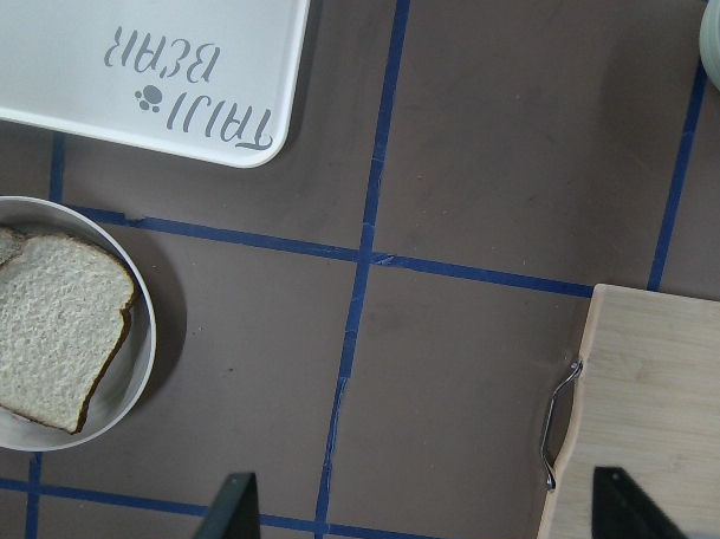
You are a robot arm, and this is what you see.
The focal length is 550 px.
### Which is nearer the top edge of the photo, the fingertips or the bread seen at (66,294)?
the bread seen at (66,294)

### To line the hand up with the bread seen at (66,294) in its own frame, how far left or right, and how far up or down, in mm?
245 millimeters left; 22 millimeters up

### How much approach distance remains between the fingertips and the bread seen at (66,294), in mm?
250 millimeters

